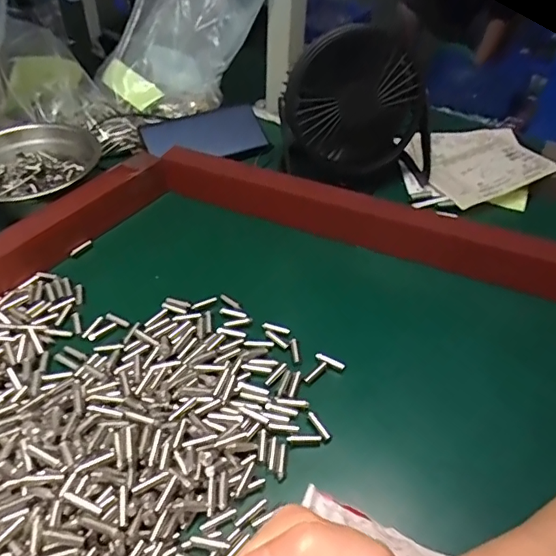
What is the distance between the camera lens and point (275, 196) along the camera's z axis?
0.46 metres

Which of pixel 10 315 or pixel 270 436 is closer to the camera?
pixel 270 436

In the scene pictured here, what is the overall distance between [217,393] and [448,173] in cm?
32.8

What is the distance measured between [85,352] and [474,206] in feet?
1.19

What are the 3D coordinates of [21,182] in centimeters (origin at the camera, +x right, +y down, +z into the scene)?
(-22.7, -8.5, 46.0)

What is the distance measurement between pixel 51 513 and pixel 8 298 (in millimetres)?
188

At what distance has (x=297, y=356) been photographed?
0.36 meters

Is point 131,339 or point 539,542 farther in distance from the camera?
point 131,339

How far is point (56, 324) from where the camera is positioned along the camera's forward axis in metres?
0.39

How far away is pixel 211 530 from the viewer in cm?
27.8

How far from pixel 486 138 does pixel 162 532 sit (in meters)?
0.49

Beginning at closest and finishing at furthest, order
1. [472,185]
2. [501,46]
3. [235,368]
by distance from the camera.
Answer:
[235,368] < [472,185] < [501,46]

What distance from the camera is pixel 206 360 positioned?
1.172 feet

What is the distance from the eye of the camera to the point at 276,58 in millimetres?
559

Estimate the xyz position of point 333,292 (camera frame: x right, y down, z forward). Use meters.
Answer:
(0.054, 0.014, 0.505)

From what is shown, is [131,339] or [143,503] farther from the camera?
[131,339]

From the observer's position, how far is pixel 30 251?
41.4 cm

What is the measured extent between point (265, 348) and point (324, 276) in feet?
0.49

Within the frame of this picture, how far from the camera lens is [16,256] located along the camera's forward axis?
0.41 meters

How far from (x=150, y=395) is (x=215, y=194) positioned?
223mm

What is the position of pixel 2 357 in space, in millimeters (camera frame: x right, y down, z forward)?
(-192, 56, 361)

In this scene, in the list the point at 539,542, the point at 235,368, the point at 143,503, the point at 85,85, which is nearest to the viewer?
the point at 539,542

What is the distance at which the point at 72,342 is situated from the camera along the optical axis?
0.37 meters
